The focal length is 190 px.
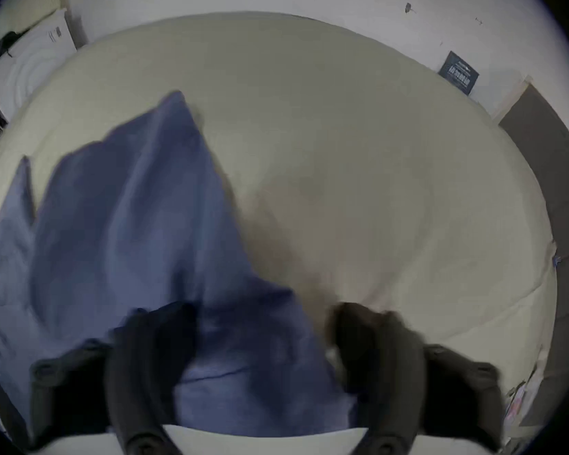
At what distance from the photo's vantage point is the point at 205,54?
23.6cm

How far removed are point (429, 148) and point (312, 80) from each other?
0.20 metres

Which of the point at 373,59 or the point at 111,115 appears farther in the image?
the point at 373,59

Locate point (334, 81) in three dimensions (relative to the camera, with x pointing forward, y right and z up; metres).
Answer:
(0.242, 0.083, 0.225)

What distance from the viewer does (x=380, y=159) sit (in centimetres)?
19.9

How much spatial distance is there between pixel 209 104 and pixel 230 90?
0.127 feet

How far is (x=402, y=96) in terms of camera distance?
27.2 centimetres

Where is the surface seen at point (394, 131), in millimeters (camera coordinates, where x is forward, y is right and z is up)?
(222, 156, 130)

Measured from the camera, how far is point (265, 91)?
208mm

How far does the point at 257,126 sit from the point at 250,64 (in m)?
0.15

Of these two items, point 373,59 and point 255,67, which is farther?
point 373,59

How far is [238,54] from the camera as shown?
0.24m

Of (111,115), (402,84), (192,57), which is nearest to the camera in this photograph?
(111,115)

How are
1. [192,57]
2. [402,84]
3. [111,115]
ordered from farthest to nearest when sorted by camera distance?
[402,84], [192,57], [111,115]

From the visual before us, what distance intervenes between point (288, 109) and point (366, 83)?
18.6cm

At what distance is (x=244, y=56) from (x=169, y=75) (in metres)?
0.13

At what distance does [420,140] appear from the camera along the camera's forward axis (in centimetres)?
22.9

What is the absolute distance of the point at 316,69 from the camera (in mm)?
251

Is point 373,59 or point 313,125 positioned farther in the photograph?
point 373,59

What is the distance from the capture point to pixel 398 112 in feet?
0.80

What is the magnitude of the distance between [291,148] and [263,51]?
0.26 m

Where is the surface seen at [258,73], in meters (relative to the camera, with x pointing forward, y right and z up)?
(0.223, -0.034, 0.223)

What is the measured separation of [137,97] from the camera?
0.19 metres
